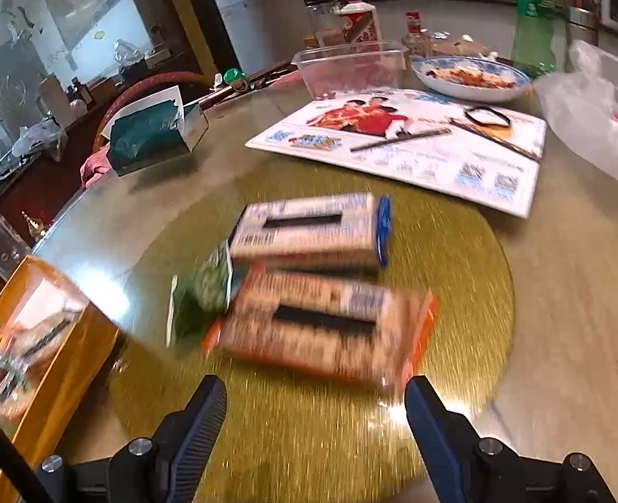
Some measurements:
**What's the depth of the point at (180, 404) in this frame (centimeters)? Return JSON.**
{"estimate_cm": 18.7}

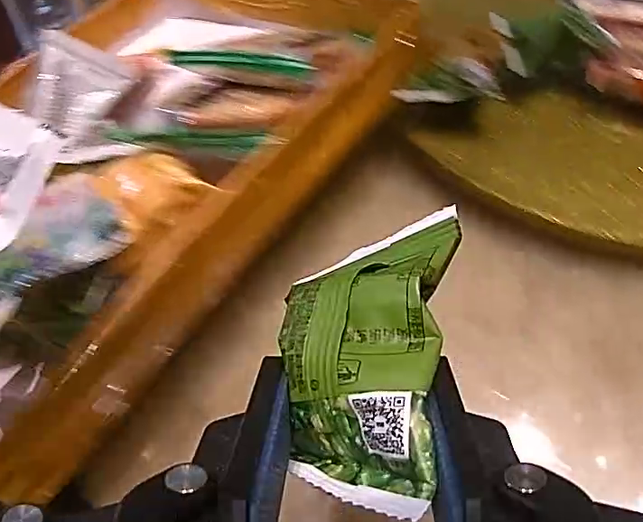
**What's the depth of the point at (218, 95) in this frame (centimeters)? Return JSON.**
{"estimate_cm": 26.0}

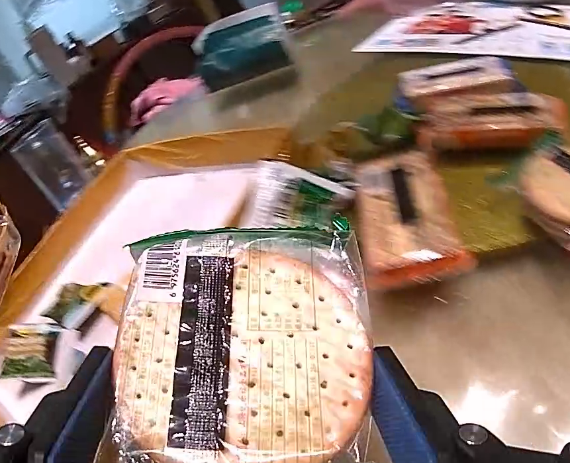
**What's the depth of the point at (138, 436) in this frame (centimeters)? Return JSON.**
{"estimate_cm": 8.8}

